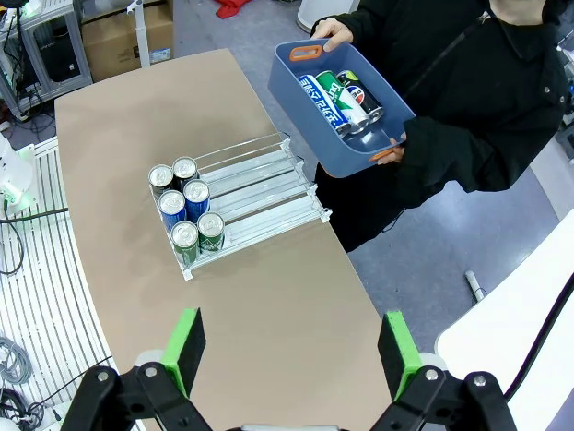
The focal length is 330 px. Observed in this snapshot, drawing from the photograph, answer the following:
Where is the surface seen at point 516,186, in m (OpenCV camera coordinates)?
(1.998, -0.266, 2.402)

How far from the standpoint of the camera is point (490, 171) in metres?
0.590

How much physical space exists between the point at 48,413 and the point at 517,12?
1.375 meters

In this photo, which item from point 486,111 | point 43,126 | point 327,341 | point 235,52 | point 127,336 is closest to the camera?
point 486,111

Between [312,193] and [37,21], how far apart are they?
167.3 cm

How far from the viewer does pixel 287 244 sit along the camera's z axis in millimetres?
782

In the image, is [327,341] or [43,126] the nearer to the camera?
[327,341]

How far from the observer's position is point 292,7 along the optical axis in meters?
2.573

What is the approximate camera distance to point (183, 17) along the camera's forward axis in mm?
2259

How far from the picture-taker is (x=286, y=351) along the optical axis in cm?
68.2

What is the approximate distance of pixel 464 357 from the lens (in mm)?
765

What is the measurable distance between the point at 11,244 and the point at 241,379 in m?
0.774

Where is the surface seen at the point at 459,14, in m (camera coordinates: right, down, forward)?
(0.345, -0.407, 0.516)

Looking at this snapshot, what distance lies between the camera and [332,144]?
56.8 cm

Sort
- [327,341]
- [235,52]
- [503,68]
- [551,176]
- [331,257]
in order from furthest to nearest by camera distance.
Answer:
[551,176]
[235,52]
[331,257]
[327,341]
[503,68]

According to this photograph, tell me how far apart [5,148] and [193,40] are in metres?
1.873

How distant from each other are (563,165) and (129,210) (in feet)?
13.695

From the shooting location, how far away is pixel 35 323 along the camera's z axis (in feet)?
2.223

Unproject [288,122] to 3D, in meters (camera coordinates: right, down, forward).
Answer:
(0.012, -0.594, 2.063)

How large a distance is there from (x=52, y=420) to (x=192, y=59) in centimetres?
113.2

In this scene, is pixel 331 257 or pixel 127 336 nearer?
pixel 127 336

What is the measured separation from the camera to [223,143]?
0.857 metres

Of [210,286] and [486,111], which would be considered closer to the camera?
[486,111]
